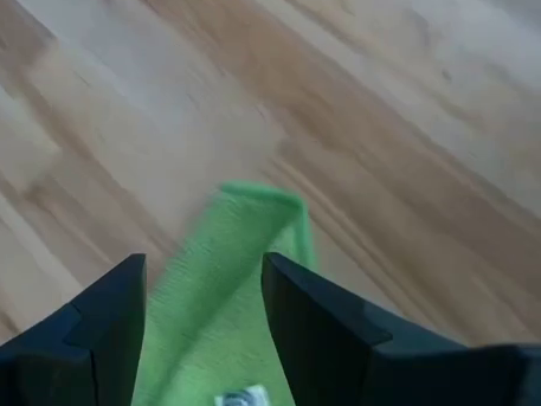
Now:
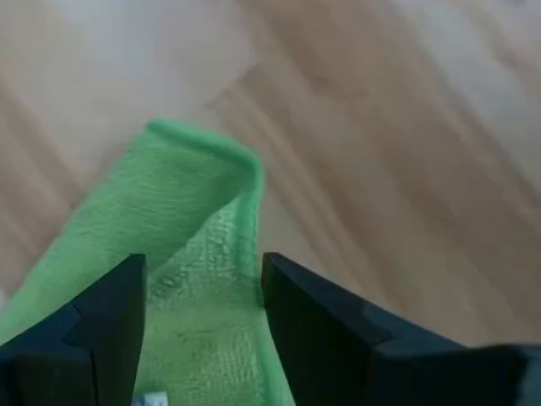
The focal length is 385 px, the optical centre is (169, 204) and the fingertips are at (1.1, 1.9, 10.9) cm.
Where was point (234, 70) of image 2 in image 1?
[271, 144]
